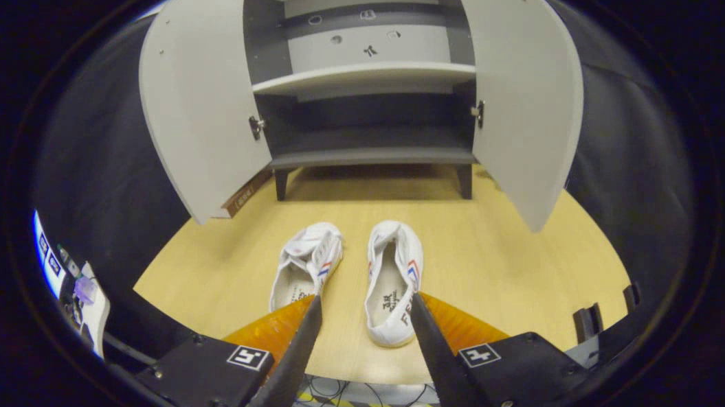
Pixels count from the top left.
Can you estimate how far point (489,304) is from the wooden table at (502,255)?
12 cm.

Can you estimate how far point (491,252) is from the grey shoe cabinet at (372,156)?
32 cm.

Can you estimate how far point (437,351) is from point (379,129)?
65 cm.

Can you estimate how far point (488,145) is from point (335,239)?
33 cm.

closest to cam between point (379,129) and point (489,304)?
Point (489,304).

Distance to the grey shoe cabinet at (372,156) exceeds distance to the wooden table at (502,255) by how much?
12 cm.

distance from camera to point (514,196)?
27 cm.

